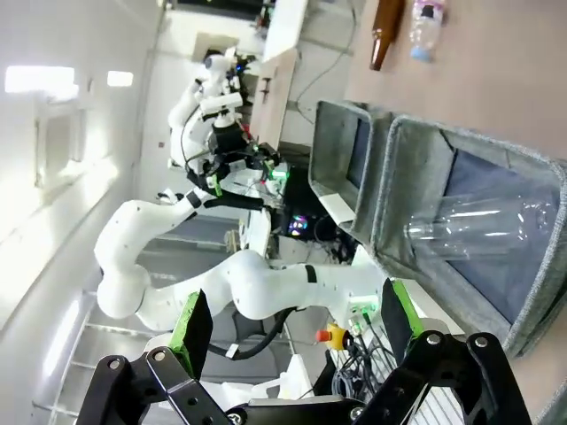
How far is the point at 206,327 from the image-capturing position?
0.137 meters

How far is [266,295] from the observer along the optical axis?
78.0 centimetres

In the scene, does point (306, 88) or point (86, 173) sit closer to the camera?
point (306, 88)

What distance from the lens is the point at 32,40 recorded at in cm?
181.1

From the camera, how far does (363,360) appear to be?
81.2 cm

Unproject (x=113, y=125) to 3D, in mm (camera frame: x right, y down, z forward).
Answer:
(-2440, -1354, 4067)

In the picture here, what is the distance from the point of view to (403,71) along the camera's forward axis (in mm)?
581

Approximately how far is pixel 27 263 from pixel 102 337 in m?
1.421

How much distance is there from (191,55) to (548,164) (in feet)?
19.865

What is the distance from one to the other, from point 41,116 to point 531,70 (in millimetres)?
3184

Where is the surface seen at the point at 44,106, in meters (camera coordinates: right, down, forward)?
(-2.146, -1.013, 2.206)

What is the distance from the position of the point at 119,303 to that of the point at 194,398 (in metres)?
0.710

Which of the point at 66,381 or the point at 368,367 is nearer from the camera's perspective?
the point at 368,367

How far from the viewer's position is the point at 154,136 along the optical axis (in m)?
5.552

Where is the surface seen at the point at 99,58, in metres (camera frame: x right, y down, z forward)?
(-2.300, -2.008, 3.223)

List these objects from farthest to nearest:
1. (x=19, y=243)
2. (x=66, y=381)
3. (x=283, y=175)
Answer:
(x=66, y=381) > (x=19, y=243) > (x=283, y=175)

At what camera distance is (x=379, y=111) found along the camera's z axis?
671mm

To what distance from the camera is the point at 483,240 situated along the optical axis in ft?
1.191

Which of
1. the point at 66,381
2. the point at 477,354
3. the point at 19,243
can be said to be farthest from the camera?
the point at 66,381

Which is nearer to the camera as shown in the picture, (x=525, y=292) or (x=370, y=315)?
(x=525, y=292)

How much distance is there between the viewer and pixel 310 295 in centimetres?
81.0

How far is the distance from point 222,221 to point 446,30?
5.505 meters

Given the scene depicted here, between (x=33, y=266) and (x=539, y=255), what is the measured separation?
10.450 ft
